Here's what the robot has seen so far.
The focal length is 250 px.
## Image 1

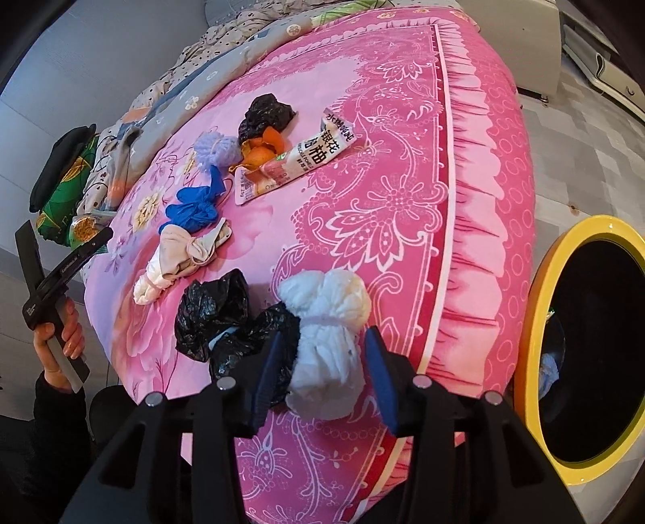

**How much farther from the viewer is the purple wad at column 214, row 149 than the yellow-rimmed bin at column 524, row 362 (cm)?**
13.1

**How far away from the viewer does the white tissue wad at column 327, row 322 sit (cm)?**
12.9

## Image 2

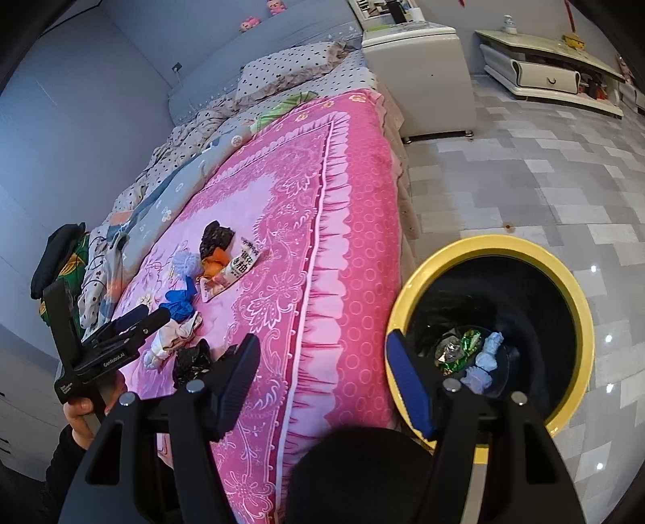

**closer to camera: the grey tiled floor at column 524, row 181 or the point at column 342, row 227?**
point at column 342, row 227

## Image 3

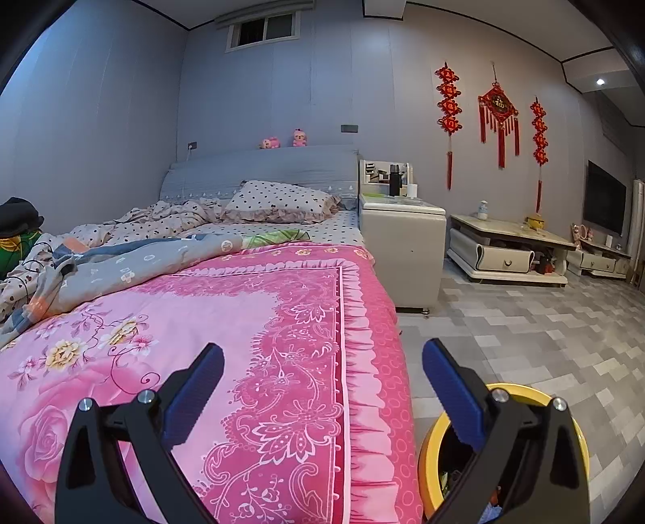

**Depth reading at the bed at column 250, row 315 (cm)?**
42.2

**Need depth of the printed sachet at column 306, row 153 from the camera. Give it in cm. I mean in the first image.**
19.7

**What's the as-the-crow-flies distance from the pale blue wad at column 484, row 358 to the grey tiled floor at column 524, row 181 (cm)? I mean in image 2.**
86.1

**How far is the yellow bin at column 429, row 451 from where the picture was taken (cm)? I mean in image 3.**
19.9

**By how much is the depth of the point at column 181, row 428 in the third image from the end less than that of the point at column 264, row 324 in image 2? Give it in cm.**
22.4

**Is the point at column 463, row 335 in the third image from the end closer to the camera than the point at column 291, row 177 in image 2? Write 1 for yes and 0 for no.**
1

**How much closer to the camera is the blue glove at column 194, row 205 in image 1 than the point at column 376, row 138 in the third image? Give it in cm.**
176.9

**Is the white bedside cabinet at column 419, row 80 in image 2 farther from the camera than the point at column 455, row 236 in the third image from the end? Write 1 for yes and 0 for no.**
1

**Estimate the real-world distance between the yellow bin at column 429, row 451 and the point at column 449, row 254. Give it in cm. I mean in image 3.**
234.5

